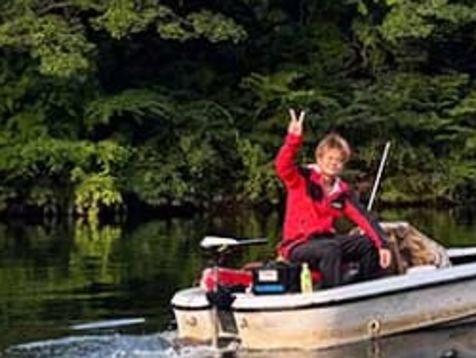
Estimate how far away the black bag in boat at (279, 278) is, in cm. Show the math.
Edges: (253, 277), (300, 277)
Actual span ≈ 36.5 cm
Span in the image = 300 - 253 = 47 px
Focal length ≈ 1050 px
Distance from the camera = focal length × actual span / span in the image = 1050 × 36.5 / 47 = 815.4 cm
